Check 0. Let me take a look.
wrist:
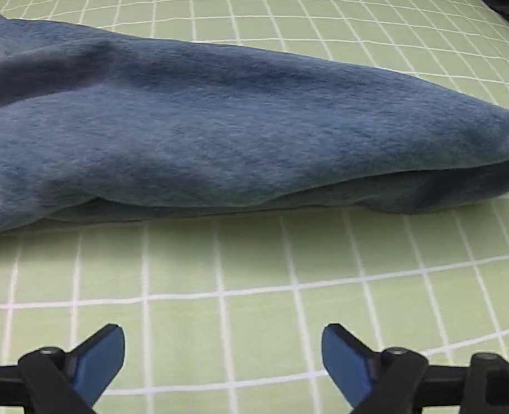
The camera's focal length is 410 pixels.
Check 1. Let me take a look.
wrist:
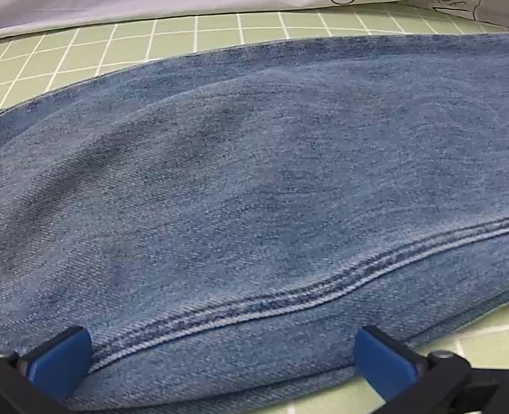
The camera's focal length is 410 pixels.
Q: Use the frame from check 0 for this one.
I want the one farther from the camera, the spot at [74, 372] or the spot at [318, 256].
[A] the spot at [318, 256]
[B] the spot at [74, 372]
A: A
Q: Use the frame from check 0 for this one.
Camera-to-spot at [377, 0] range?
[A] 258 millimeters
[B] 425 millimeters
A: B
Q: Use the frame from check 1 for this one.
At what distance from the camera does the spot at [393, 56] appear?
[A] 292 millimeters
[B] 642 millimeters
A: A
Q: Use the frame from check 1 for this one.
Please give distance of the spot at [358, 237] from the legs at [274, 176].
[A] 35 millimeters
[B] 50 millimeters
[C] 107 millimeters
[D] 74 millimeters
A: B
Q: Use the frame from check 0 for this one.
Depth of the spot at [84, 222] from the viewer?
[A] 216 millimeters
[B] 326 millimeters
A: A
